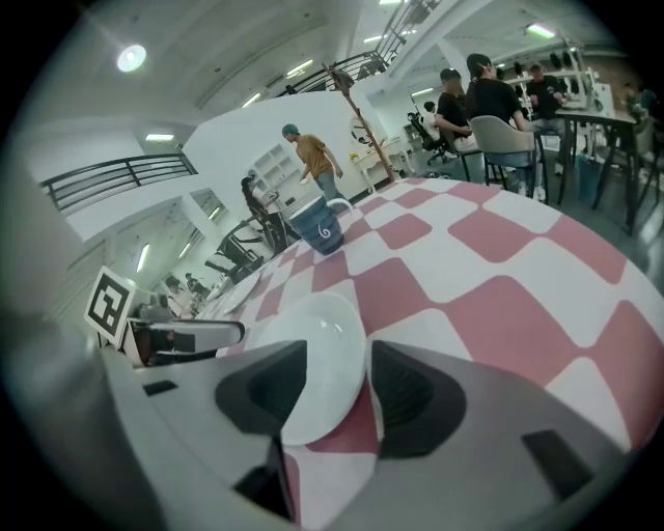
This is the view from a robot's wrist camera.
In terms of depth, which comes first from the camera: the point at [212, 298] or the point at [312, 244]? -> The point at [312, 244]
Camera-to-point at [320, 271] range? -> Roughly 267 mm
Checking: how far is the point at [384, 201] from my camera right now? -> Roughly 343 mm
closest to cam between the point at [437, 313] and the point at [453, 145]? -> The point at [437, 313]
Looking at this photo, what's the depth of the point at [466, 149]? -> Roughly 1153 mm
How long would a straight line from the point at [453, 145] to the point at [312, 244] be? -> Roughly 2086 mm
